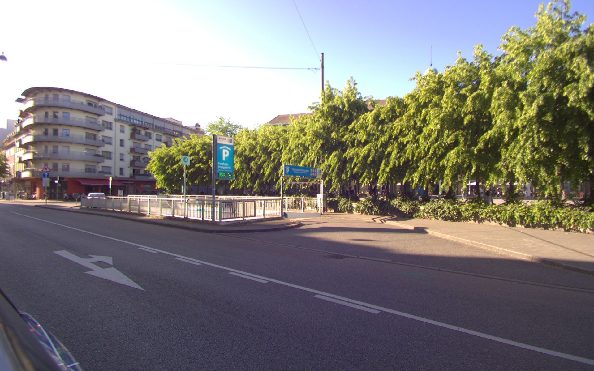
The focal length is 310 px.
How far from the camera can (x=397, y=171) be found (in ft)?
53.6

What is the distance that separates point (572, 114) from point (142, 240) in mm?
14740

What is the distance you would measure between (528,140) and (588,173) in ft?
8.23

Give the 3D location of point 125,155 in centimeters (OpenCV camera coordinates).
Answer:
(-3414, -571, 6313)

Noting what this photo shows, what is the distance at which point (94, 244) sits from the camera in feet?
29.2

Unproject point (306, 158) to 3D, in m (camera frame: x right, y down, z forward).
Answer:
(1.00, -1.86, 22.40)

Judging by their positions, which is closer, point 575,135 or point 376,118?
point 575,135

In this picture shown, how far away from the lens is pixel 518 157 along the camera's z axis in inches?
445

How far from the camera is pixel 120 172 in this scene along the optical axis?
207ft

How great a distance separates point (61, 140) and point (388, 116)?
55183mm

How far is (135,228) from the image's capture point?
13.3m

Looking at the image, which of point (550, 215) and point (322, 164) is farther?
point (322, 164)

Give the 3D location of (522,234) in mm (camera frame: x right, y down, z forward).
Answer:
(7612, 1604, 10219)

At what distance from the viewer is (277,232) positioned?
12053 mm

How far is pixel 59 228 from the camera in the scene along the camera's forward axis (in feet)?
42.2

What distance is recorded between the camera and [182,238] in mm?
10510

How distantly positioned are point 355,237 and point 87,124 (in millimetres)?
58375

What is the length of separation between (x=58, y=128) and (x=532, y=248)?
63.9m

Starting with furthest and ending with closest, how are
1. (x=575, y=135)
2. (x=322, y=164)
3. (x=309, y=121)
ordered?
(x=309, y=121)
(x=322, y=164)
(x=575, y=135)

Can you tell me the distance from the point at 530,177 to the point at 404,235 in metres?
5.18

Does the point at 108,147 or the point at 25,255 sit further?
the point at 108,147

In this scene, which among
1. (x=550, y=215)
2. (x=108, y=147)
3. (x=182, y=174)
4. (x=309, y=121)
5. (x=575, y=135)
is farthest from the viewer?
(x=108, y=147)

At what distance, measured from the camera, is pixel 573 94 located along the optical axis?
9.50 m
